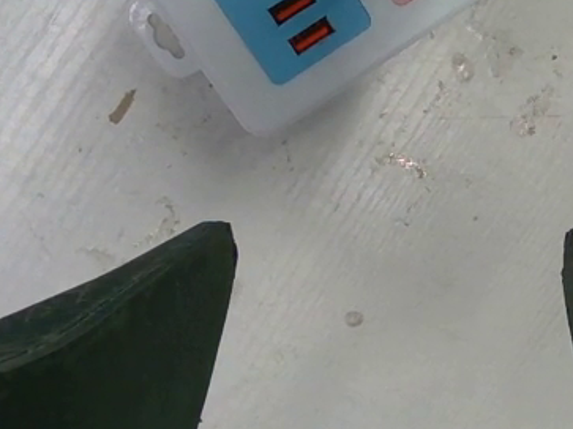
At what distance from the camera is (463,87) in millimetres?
233

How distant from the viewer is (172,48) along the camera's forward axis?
22.0 centimetres

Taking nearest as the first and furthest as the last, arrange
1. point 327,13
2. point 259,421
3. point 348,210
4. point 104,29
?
point 327,13, point 104,29, point 348,210, point 259,421

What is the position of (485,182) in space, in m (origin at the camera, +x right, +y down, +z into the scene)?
(0.074, -0.012, 0.245)

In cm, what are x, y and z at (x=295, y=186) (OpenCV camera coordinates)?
(0.4, -1.0, 23.9)

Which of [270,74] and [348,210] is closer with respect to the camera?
[270,74]

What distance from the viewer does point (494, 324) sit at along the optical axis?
0.868ft

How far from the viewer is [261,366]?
0.854 feet

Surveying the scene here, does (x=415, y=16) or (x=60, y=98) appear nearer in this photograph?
(x=415, y=16)

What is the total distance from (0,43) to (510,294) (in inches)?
7.68

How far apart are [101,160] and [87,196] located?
0.01 m

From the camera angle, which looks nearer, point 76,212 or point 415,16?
point 415,16

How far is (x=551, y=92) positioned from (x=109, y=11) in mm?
152

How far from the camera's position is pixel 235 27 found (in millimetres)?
190

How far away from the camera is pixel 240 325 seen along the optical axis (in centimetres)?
25.4

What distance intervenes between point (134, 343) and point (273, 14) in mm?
113

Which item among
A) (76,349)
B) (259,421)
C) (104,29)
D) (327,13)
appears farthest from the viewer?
(259,421)

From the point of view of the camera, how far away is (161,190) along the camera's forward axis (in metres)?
0.24

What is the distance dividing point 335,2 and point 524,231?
0.393 feet

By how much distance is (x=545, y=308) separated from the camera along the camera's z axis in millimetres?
265

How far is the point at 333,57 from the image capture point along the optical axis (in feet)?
0.64

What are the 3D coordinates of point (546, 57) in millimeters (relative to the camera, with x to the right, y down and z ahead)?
(94, -57, 231)

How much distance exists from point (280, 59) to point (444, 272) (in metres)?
0.11
